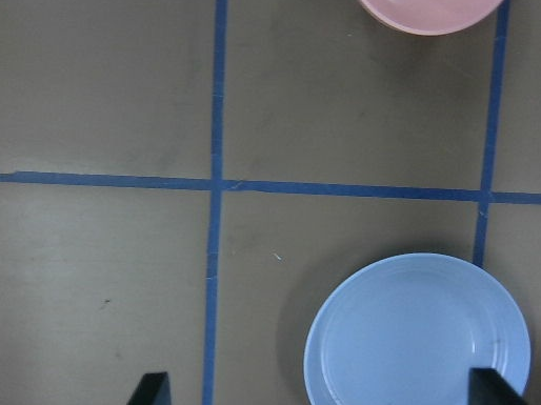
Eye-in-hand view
How far do you reckon the blue plate near column 417, row 351 is from the spot at pixel column 93, row 395 (m)? Format: JSON
Answer:
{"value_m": 0.303}
Straight-line distance, the spot at pixel column 497, row 274 to the spot at pixel column 126, row 150 (m)? Format: JSON
Answer:
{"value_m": 0.350}
Quick one: depth of the blue plate near column 417, row 351 (m)? Format: JSON
Answer:
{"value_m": 0.448}
What distance is the spot at pixel column 42, row 372 from the camera at (m)? Format: JSON
Answer:
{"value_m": 0.451}
Camera distance of the spot at pixel column 126, row 150 (m)? Format: JSON
Answer:
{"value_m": 0.430}
What depth does the camera see the spot at pixel column 93, row 395 at (m)? Format: JSON
Answer:
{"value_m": 0.454}
Are the camera and the spot at pixel column 497, row 274 separated by more than 0.3 m? Format: JSON
Answer:
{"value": true}
